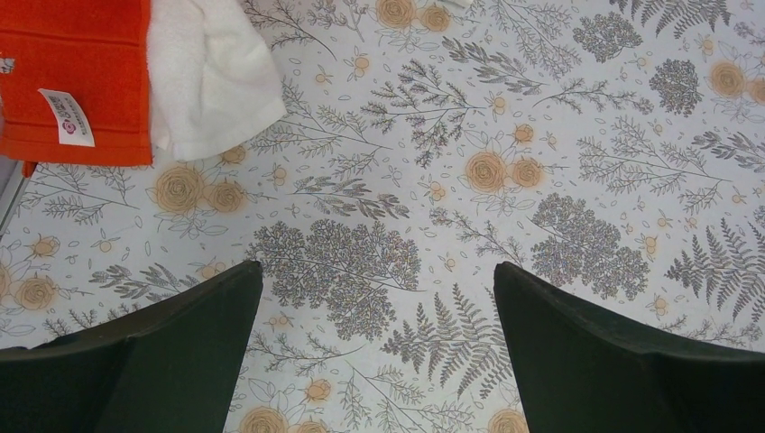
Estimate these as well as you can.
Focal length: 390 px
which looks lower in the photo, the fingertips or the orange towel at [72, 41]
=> the fingertips
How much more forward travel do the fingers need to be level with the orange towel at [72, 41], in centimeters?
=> roughly 23.3 centimetres
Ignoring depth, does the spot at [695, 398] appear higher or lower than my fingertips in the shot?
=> lower
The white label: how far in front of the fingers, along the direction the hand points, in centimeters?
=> roughly 18.2 centimetres
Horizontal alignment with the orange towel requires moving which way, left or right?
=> left
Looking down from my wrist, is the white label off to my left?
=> yes
